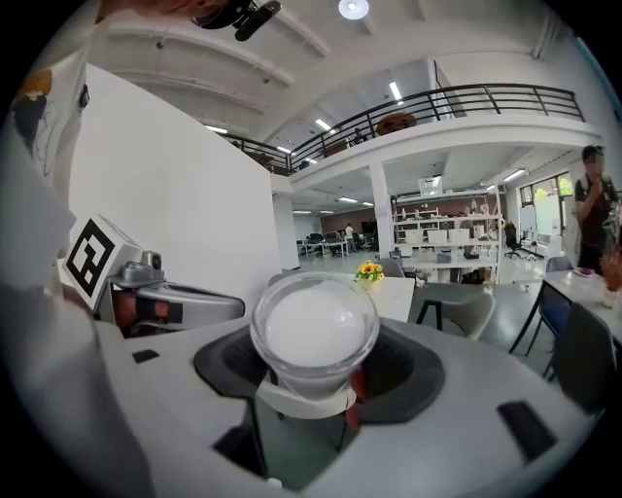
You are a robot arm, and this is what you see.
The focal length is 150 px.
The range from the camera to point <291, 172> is 4.23 meters.
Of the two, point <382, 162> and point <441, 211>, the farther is point <441, 211>.
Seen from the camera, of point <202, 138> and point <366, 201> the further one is point <366, 201>.
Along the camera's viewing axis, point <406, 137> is 1.96 meters out.
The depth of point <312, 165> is 3.41 meters.
